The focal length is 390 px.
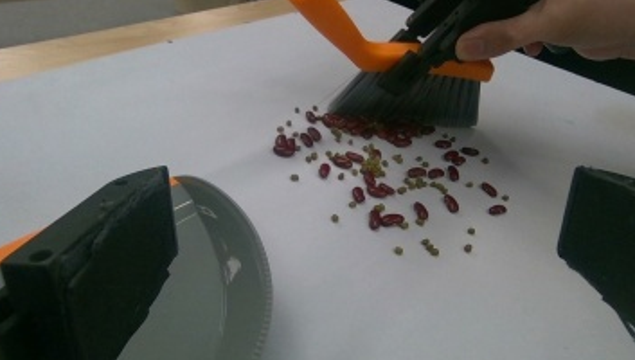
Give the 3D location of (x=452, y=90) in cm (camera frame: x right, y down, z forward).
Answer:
(11.7, -7.7, 33.3)

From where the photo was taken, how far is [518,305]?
0.226 metres

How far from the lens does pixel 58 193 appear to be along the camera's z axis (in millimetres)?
239

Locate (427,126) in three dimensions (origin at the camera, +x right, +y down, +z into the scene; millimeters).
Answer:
(101, -49, 358)

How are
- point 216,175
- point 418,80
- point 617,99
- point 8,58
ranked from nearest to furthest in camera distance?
1. point 216,175
2. point 418,80
3. point 8,58
4. point 617,99

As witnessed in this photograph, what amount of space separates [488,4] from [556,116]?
243 mm

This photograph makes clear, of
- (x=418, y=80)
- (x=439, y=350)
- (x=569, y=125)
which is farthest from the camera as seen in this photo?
(x=569, y=125)

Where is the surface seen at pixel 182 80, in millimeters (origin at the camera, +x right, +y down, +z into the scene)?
(-124, -92, 361)

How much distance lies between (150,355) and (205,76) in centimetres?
26.6

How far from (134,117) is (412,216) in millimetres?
226

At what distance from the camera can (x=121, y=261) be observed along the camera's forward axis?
69 mm

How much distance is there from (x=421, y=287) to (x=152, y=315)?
14.5cm

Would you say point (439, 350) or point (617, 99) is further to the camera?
point (617, 99)

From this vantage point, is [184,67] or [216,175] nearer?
[216,175]

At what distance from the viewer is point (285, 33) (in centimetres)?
48.5

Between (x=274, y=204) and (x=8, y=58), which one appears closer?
(x=274, y=204)

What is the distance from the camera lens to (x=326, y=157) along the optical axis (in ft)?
1.006

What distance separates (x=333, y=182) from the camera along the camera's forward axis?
11.19 inches

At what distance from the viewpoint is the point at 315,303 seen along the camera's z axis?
8.25 inches

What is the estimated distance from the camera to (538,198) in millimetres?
305

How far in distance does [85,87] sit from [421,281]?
1.012ft

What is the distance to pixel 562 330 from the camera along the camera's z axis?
0.218 m

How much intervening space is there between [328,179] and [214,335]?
0.449ft
